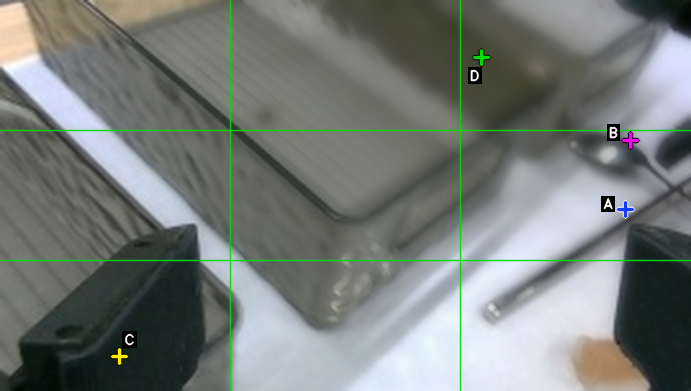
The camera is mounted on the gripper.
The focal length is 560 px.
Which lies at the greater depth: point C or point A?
point A
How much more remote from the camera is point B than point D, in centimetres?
8.4
